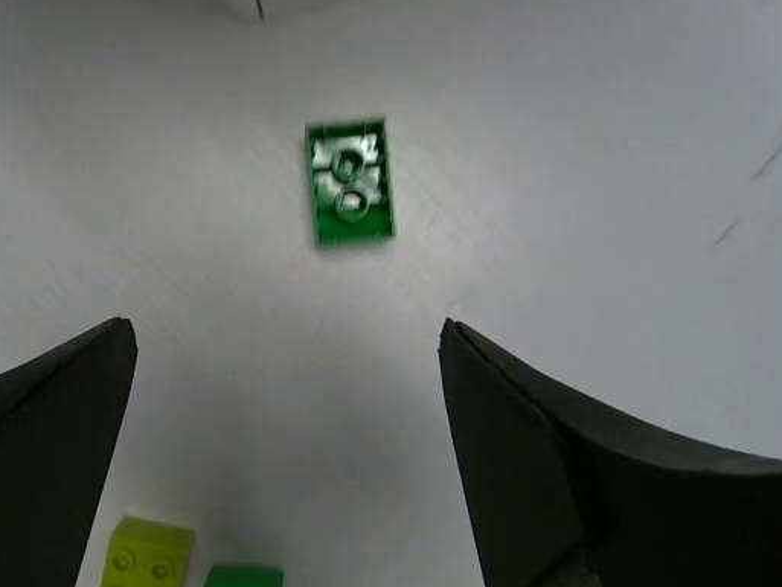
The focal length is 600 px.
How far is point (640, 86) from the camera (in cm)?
24.5
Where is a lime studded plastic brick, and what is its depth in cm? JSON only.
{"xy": [147, 563], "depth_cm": 23.6}
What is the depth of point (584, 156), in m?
0.246
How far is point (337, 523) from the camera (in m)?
0.252
